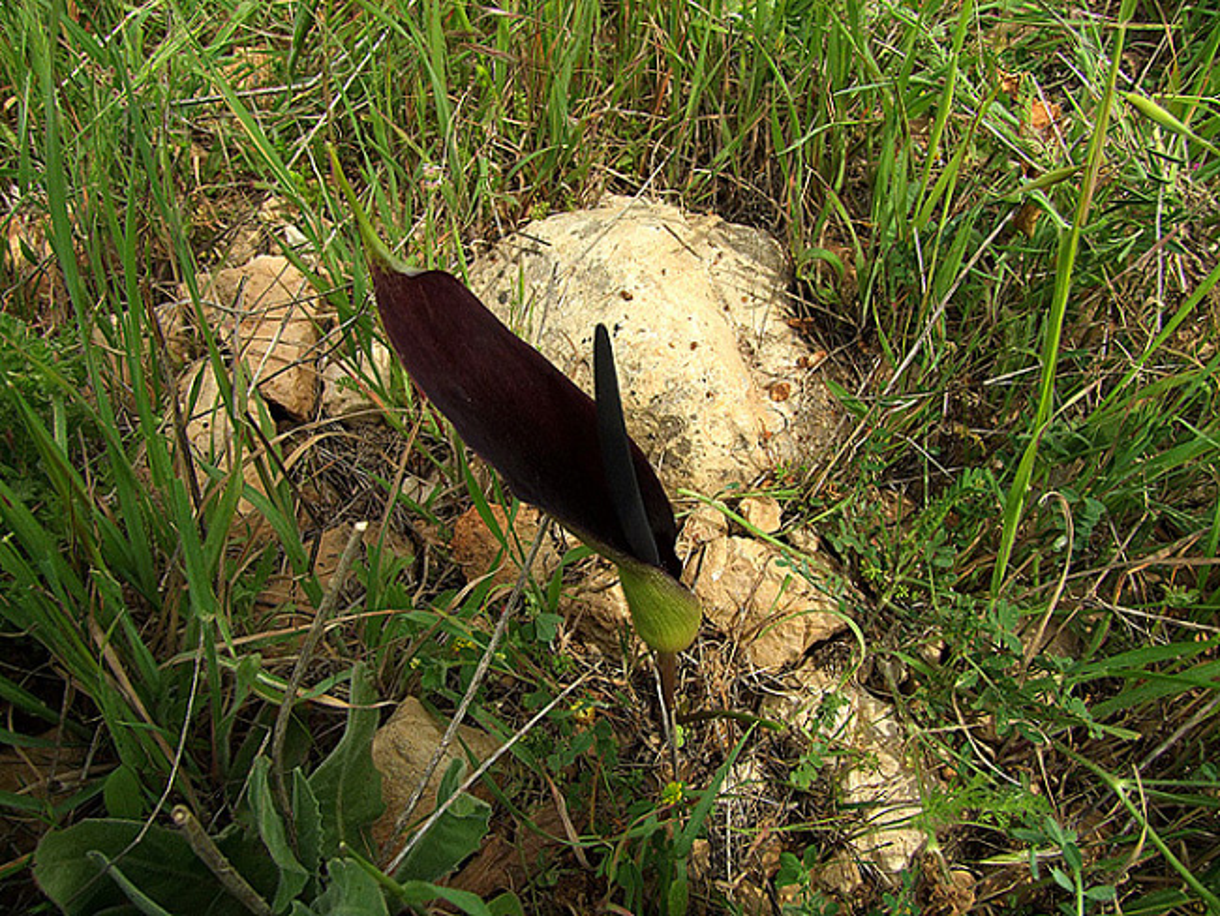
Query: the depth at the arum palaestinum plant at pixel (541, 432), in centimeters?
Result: The arum palaestinum plant at pixel (541, 432) sits about 50.8 cm away.
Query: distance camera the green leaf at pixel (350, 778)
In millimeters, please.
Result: Its depth is about 517 mm.
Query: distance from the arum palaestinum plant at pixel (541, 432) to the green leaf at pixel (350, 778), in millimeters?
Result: approx 167 mm
